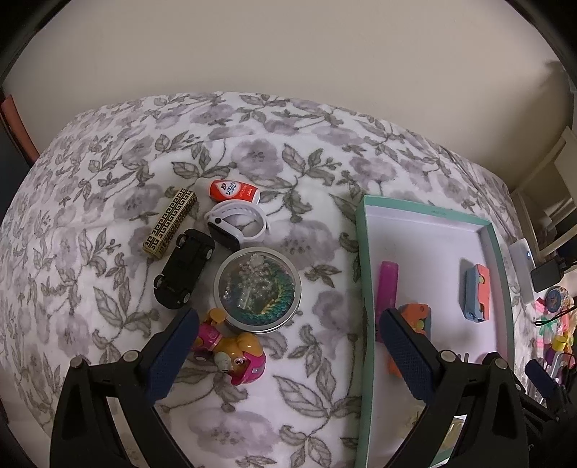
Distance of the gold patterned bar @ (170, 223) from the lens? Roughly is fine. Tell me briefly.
Relative to the camera, the gold patterned bar @ (170, 223) sits at a depth of 20 centimeters.
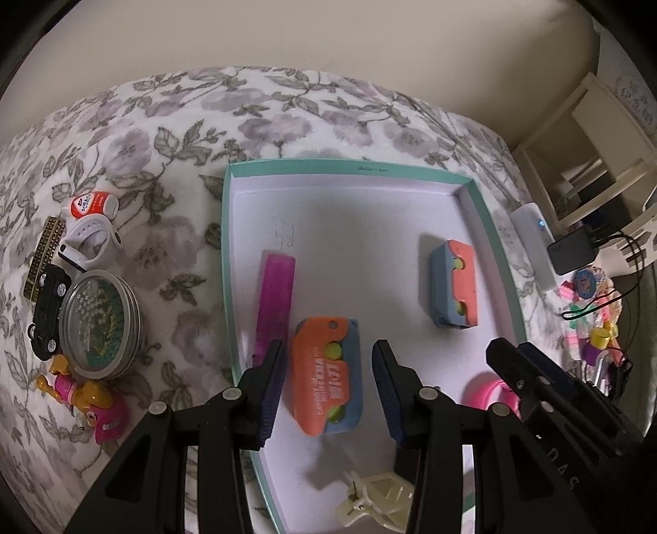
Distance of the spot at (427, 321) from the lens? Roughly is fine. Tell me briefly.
Relative to the camera, the spot at (427, 321) sits at a depth of 18 centimeters.
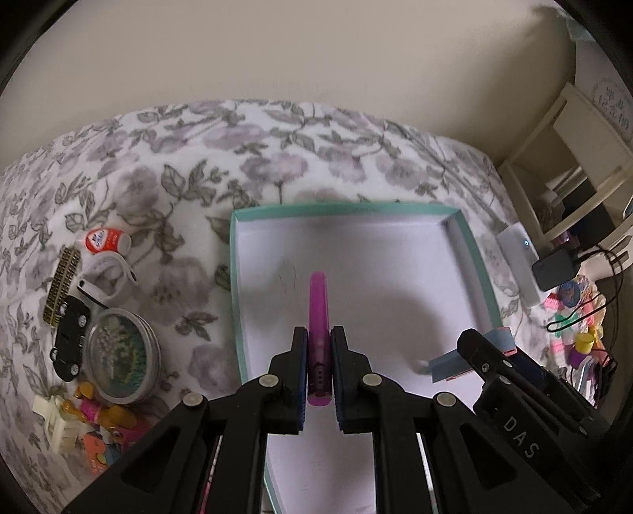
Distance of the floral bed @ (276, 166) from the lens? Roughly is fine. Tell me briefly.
Relative to the camera, the floral bed @ (276, 166) sits at a depth of 23 centimeters.
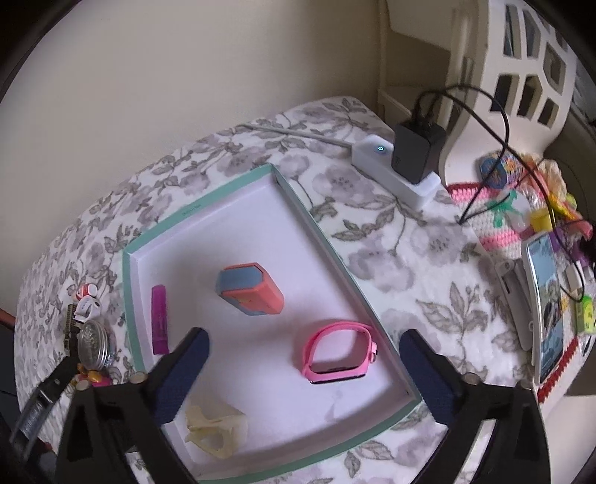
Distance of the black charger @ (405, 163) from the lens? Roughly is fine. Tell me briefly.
Relative to the camera, the black charger @ (405, 163) sits at a depth of 21 centimeters.
